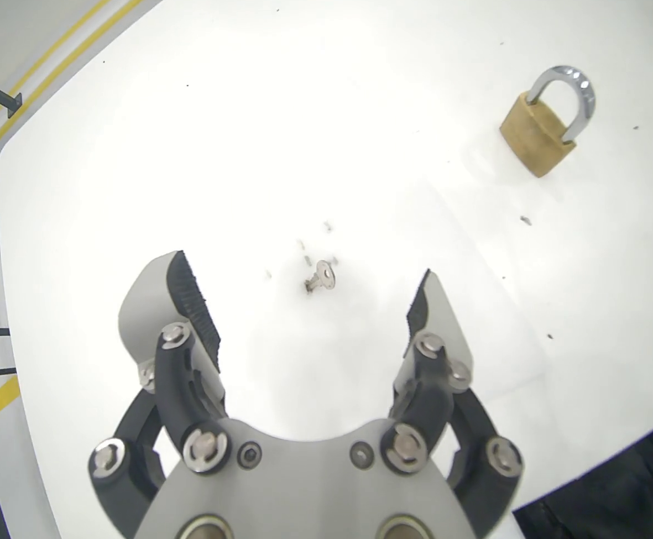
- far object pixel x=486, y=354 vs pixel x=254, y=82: pixel x=254, y=82
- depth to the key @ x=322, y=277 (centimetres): 18
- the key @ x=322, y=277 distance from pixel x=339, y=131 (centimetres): 12
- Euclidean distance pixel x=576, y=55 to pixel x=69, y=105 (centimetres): 53
